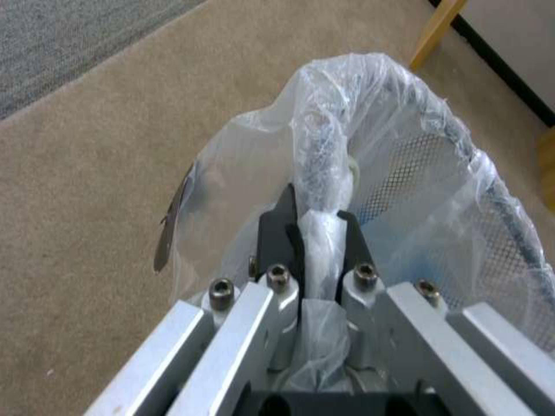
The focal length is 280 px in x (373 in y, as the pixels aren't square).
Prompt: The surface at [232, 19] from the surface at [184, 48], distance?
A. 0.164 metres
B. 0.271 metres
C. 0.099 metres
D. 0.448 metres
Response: A. 0.164 metres

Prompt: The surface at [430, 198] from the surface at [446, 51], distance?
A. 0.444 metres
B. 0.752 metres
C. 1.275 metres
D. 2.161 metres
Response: C. 1.275 metres

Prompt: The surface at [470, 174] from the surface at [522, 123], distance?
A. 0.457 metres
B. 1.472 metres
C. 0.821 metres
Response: B. 1.472 metres

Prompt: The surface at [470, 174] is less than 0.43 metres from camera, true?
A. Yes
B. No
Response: A. Yes

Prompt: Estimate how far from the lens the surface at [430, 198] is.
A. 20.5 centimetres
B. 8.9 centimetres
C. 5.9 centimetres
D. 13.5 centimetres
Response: A. 20.5 centimetres

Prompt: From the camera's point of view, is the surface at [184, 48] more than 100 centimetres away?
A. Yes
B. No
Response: B. No

